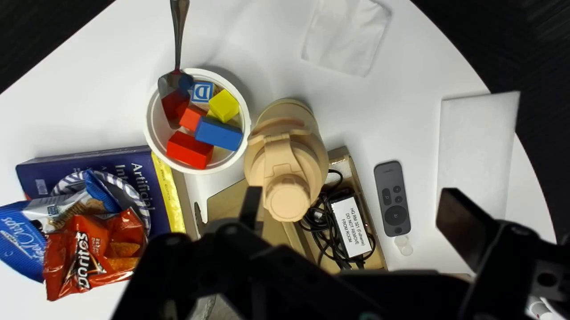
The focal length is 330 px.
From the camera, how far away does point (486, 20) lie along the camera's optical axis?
1.20 metres

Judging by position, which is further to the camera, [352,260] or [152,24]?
[352,260]

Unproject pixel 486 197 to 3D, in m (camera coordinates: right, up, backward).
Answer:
(0.337, -0.061, -0.554)

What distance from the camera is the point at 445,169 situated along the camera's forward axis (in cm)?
54.4

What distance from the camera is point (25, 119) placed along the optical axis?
521 mm

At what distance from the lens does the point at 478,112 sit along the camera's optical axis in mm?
512

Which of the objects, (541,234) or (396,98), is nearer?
(396,98)

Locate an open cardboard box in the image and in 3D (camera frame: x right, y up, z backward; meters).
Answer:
(356, 177), at (0.112, -0.027, -0.533)

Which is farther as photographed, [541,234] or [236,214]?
[541,234]

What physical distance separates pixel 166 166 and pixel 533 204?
2.025ft

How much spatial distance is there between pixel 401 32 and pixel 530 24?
1.07 meters

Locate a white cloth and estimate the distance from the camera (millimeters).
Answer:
(345, 38), 475 millimeters

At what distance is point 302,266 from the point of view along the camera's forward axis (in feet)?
0.29

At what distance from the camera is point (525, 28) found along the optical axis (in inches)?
47.47

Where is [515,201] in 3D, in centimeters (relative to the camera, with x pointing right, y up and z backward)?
(39.2, -7.0, -56.3)

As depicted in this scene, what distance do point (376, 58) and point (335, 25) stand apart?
80 millimetres

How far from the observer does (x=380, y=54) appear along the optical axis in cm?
49.0

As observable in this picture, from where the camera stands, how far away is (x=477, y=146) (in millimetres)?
528

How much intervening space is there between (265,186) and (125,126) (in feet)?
1.12
